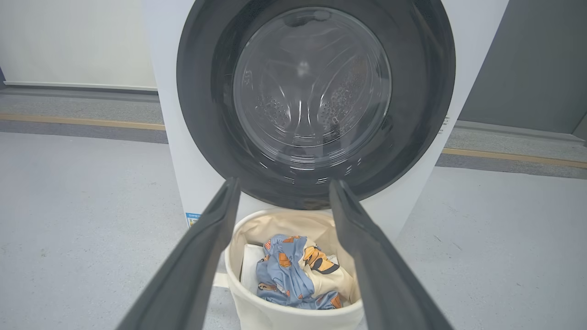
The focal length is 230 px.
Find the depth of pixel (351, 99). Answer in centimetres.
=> 44.9 centimetres.
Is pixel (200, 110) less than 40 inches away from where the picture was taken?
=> Yes.
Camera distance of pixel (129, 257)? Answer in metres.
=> 0.668 metres.
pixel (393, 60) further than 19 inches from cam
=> No.
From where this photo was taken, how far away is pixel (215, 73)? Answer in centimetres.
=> 40.9 centimetres.
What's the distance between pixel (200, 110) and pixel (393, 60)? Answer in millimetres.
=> 359 millimetres.
